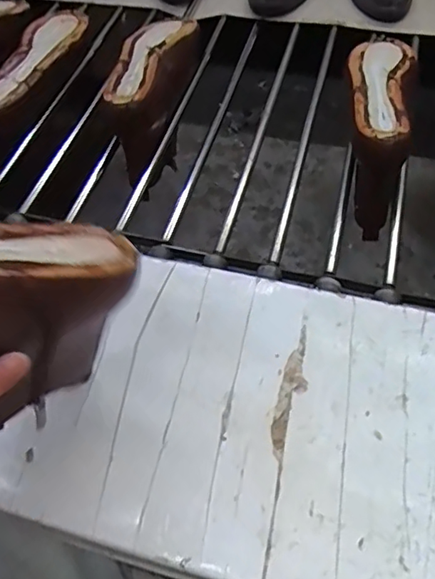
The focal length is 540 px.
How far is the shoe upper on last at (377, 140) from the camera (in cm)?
66.8
